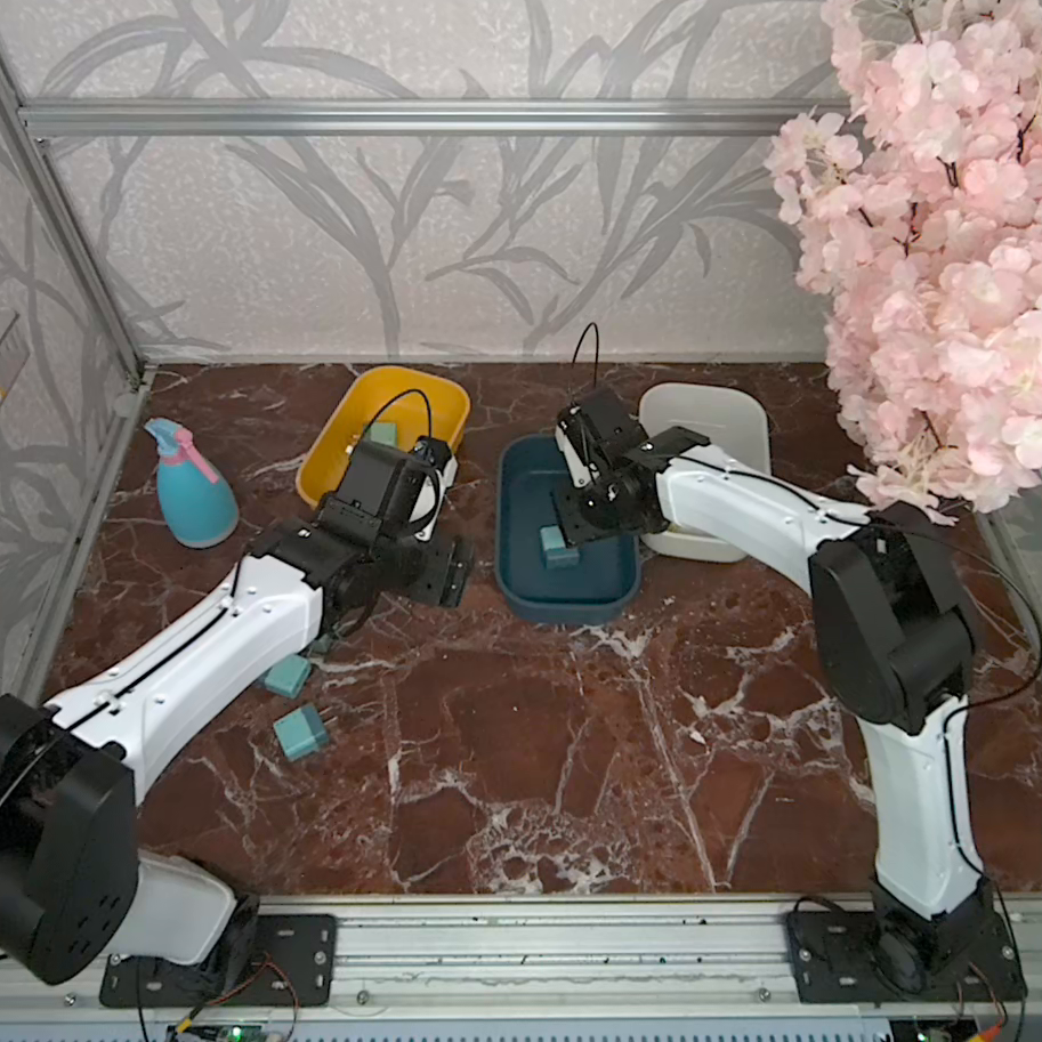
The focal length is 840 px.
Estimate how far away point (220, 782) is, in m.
0.854
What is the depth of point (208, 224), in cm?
109.3
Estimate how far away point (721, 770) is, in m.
0.862
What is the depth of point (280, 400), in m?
1.189
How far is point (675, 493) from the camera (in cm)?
70.2
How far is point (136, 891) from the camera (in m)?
0.471
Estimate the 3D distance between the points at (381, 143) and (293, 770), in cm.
71.5
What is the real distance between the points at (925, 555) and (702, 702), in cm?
40.9
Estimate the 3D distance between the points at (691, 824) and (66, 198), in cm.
101.3
